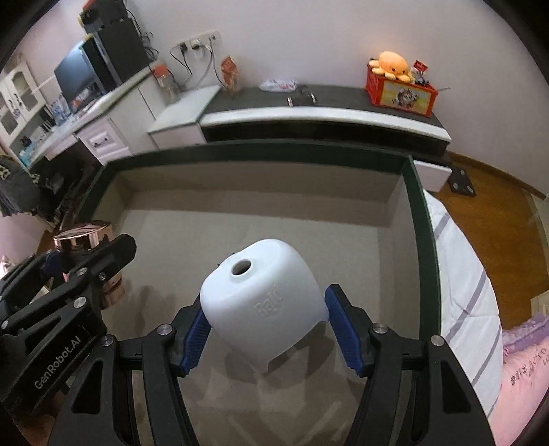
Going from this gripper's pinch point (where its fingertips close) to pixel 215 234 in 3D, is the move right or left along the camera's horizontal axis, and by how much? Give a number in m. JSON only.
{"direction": "left", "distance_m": 0.046}

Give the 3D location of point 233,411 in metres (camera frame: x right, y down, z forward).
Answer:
(-0.025, 0.117, 0.103)

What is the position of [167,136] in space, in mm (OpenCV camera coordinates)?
(-517, -494, 890)

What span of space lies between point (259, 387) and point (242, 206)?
0.461ft

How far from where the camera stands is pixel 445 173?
2.474 ft

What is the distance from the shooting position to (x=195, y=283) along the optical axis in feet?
0.494

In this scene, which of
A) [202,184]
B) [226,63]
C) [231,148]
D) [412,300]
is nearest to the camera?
[412,300]

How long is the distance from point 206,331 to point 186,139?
104.3 centimetres

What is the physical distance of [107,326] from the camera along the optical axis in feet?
0.458

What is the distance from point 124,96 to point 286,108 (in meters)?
0.762

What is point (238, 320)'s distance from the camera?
7.6cm

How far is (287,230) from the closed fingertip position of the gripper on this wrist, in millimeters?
53

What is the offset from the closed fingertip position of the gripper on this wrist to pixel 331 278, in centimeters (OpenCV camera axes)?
(4.1, -0.7, 1.1)

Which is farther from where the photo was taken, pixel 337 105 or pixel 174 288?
pixel 337 105

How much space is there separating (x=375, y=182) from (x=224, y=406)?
19.4 cm

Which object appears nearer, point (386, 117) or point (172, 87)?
point (386, 117)

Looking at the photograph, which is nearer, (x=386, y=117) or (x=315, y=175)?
(x=315, y=175)

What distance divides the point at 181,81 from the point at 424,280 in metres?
1.385

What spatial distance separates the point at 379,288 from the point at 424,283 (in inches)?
1.75

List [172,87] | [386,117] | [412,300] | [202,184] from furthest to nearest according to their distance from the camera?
[172,87] > [386,117] > [202,184] > [412,300]

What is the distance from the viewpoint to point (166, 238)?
0.174 meters

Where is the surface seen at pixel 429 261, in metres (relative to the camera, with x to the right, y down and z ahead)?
(0.084, 0.014, 0.088)

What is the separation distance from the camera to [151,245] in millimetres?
173

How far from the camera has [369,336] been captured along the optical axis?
6.9cm

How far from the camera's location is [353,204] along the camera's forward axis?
6.38 inches

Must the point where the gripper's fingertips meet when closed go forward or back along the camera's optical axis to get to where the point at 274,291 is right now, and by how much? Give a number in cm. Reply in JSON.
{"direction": "back", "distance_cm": 5.2}

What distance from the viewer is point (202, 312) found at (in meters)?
0.087
